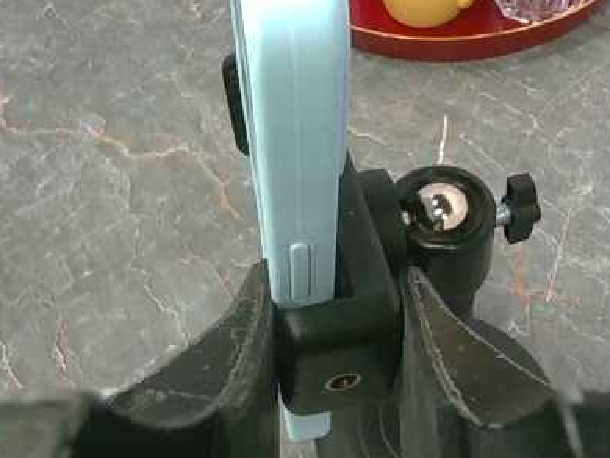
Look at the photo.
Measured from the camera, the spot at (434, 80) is 416 mm away.
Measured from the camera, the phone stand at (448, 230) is 168 mm away.
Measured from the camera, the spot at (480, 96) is 401 mm away.
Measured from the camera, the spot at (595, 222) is 332 mm away.
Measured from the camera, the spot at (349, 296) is 118 mm away.
